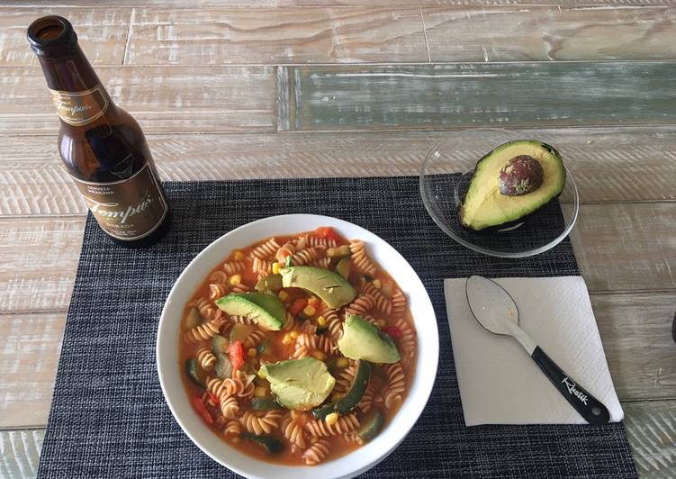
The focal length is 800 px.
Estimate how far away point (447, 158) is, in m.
0.743
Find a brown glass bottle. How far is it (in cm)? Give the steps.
Pixel: (100, 140)
Endpoints: (40, 18), (148, 243)
Apparent size = sqrt((148 - 40)**2 + (243 - 18)**2) = 250 px
Actual size ~ 19.0 cm
Distance = focal length * actual size / apparent size = 800 * 19.0 / 250 = 60.8 cm
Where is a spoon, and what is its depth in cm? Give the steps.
Pixel: (507, 324)
Endpoints: (467, 279), (604, 423)
Apparent size = sqrt((604 - 467)**2 + (423 - 279)**2) = 199 px
Actual size ~ 15.9 cm
Distance = focal length * actual size / apparent size = 800 * 15.9 / 199 = 63.9 cm
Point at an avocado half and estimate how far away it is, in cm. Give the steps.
Pixel: (504, 205)
Endpoints: (460, 220), (559, 154)
Apparent size = sqrt((559 - 460)**2 + (220 - 154)**2) = 119 px
Actual size ~ 9.9 cm
Distance = focal length * actual size / apparent size = 800 * 9.9 / 119 = 66.6 cm
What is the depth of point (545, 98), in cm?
83.9
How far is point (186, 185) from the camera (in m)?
0.728
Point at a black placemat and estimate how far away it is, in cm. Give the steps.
Pixel: (142, 281)
Endpoints: (66, 330), (619, 425)
Apparent size = sqrt((619 - 66)**2 + (425 - 330)**2) = 561 px
Actual size ~ 43.9 cm
Distance = focal length * actual size / apparent size = 800 * 43.9 / 561 = 62.6 cm
